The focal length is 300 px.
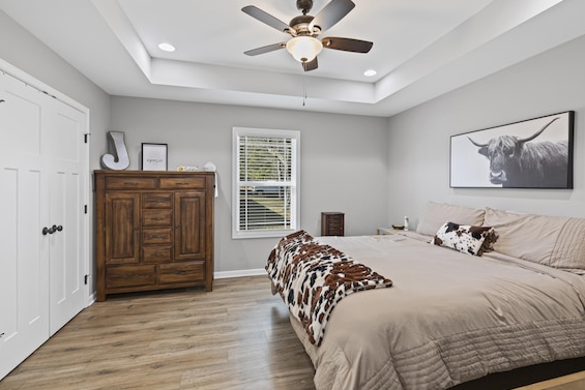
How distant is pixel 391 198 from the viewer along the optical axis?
16.6 feet

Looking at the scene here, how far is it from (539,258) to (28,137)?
13.4 feet

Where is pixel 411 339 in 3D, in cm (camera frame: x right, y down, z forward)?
(60, 73, 152)

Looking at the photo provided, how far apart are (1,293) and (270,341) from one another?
6.38ft

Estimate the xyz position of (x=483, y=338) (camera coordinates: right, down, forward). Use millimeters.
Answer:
(1028, 773, 1620)

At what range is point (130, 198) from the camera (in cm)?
364

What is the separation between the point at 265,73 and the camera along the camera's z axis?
388cm

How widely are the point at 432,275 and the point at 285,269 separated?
3.89 feet

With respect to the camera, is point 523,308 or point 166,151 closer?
point 523,308

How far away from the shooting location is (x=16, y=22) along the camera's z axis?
87.5 inches

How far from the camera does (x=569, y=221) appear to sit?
2.29 metres

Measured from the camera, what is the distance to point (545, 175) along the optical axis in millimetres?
2647

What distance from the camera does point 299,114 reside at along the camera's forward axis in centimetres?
473

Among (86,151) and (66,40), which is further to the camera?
(86,151)

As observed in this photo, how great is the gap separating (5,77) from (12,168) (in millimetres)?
627

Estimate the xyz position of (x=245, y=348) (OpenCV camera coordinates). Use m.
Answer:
(-0.38, 1.25, 2.53)

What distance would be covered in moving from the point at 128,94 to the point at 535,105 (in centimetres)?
463

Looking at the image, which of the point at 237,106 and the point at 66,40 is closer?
the point at 66,40

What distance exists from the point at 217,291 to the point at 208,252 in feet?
1.64

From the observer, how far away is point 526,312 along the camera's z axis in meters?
1.73

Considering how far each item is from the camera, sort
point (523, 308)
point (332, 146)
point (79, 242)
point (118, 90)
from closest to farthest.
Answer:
point (523, 308) < point (79, 242) < point (118, 90) < point (332, 146)

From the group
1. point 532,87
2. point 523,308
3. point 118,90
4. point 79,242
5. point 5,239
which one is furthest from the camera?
point 118,90

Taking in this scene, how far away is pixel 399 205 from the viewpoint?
488 cm
